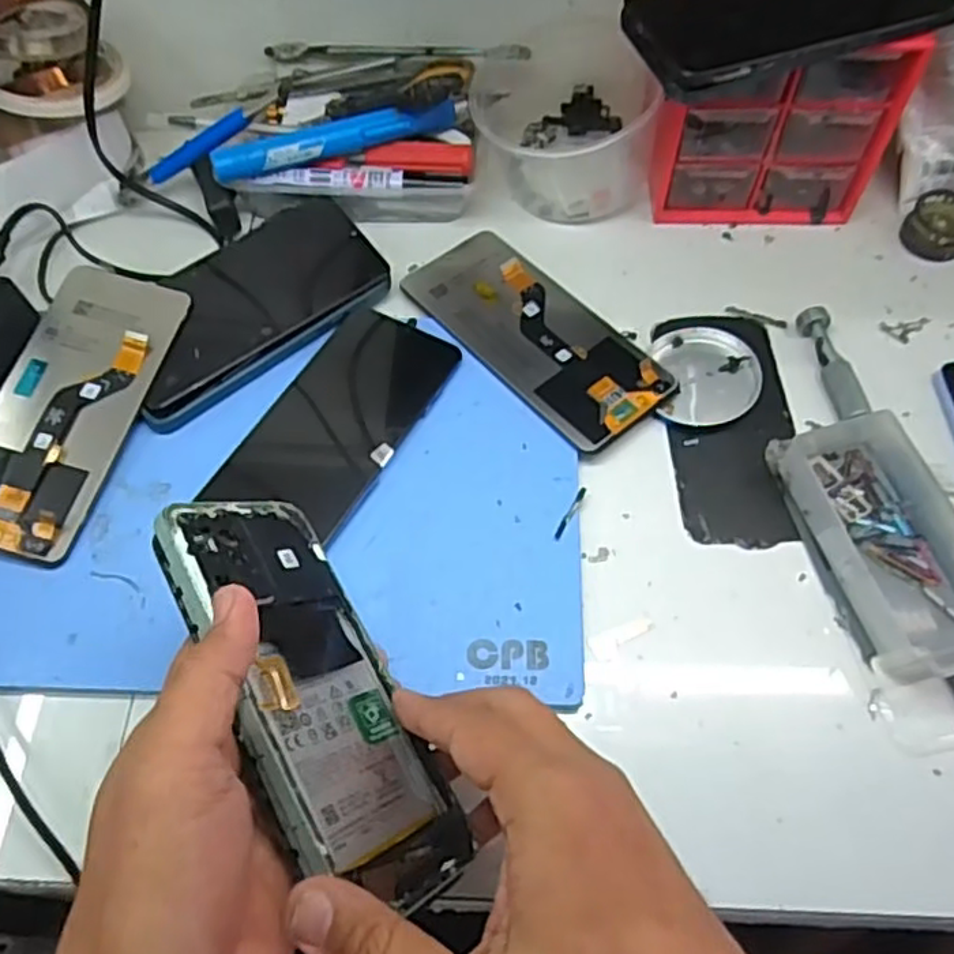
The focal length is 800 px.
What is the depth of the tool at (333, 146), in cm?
48.9
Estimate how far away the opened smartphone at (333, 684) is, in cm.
30.0
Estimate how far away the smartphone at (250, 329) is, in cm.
45.3
